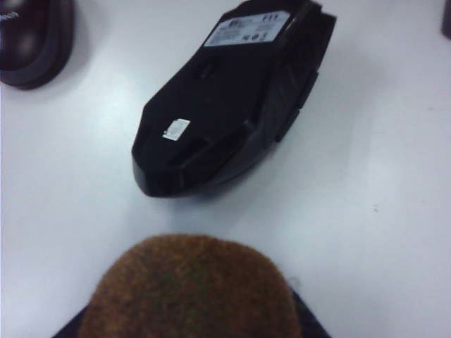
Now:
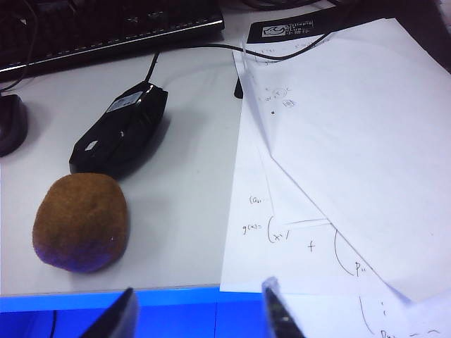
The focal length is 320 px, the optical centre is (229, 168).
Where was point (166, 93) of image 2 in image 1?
[333, 21]
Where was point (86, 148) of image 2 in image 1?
[165, 133]
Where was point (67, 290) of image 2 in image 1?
out of view
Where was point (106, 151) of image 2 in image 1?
[209, 161]
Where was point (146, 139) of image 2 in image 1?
[284, 128]
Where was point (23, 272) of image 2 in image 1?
out of view
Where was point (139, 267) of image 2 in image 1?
out of view
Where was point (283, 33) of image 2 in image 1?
out of view
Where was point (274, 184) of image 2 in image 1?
out of view
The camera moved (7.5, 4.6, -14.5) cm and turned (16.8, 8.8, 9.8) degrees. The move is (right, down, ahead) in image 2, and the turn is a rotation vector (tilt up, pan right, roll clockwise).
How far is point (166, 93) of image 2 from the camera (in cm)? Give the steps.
Match in image 1: (333, 21)
Lens distortion: small
With the camera's turn undone = (333, 21) rotated by (-16.8, -8.8, -9.8) degrees = (259, 117)
Parallax in x = 259 - 166 = 93 px
Pixels from centre = 259 - 229 = 30 px
Depth = (focal length · move right - pixels from centre · move ahead) / parallax = (320 · 7.5 - 30 · (-14.5)) / 93 = (2400 - (-435)) / 93 = 2835 / 93 = 30.5 cm
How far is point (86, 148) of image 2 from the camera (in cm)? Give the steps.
Match in image 1: (165, 133)
Lens distortion: small
With the camera's turn undone = (165, 133) rotated by (-16.8, -8.8, -9.8) degrees = (113, 245)
Parallax in y = 245 - 148 = 97 px
Pixels from centre = 245 - 168 = 77 px
Depth = (focal length · move down - pixels from centre · move ahead) / parallax = (320 · 4.6 - 77 · (-14.5)) / 97 = (1472 - (-1116.5)) / 97 = 2588.5 / 97 = 26.7 cm
